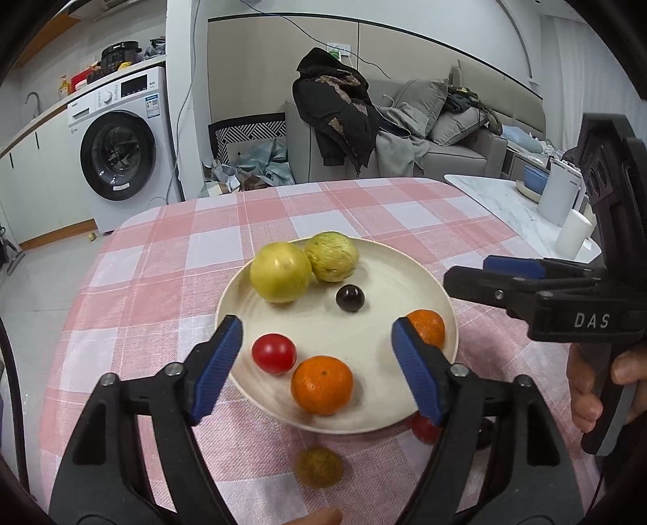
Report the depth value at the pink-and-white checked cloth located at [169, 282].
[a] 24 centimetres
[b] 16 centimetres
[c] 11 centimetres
[a] 24 centimetres
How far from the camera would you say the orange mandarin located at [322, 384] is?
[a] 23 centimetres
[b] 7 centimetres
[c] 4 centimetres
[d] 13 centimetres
[d] 13 centimetres
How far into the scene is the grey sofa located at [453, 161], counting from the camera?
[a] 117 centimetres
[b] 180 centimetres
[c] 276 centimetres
[a] 117 centimetres
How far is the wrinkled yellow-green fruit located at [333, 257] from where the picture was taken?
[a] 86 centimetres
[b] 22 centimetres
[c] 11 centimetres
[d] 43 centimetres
[b] 22 centimetres
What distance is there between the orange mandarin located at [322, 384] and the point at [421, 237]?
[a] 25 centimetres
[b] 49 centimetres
[a] 25 centimetres
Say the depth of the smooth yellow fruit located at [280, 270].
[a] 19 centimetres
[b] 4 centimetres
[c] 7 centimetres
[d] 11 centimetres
[a] 19 centimetres
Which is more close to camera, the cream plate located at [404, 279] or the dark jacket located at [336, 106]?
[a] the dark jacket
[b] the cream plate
[b] the cream plate
